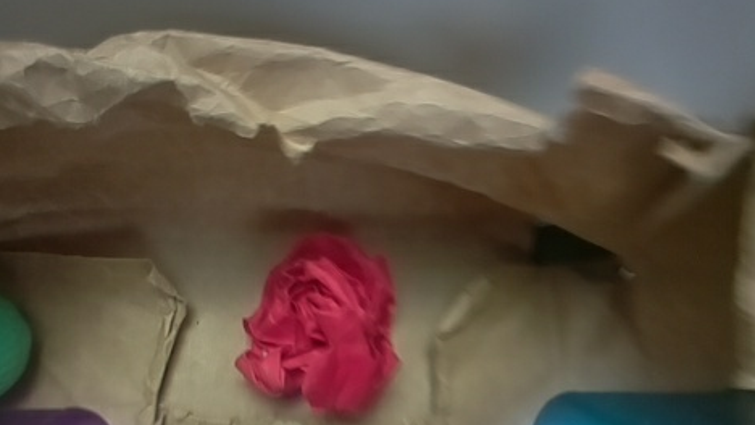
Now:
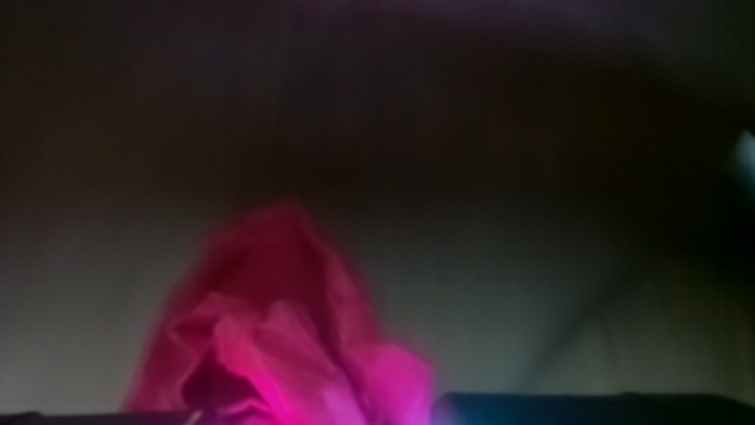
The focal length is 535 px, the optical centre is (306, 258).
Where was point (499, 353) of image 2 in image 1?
[433, 285]
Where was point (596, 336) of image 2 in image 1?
[481, 279]
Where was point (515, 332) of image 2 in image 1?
[441, 276]
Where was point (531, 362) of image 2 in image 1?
[449, 290]
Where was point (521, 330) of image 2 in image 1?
[445, 275]
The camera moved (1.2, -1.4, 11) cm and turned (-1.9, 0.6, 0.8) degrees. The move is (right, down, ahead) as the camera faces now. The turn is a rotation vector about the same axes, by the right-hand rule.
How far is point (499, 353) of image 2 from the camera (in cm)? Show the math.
In image 1: (433, 285)
Lens distortion: small
With the camera's turn undone = (433, 285) rotated by (1.9, -0.6, -0.8) degrees = (427, 265)
Parallax in y = 265 - 353 = -88 px
Pixels from centre = 265 - 258 = 7 px
Depth = (focal length * move down - pixels from centre * move ahead) / parallax = (535 * (-1.4) - 7 * 11) / (-88) = (-749 - 77) / (-88) = -826 / (-88) = 9.4 cm
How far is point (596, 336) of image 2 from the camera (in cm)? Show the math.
In image 1: (481, 279)
Lens distortion: small
With the camera's turn undone = (481, 279) rotated by (1.9, -0.6, -0.8) degrees = (475, 259)
Parallax in x = 475 - 596 = -121 px
Pixels from centre = 475 - 306 = 169 px
Depth = (focal length * move right - pixels from centre * move ahead) / parallax = (535 * 1.2 - 169 * 11) / (-121) = (642 - 1859) / (-121) = -1217 / (-121) = 10.1 cm
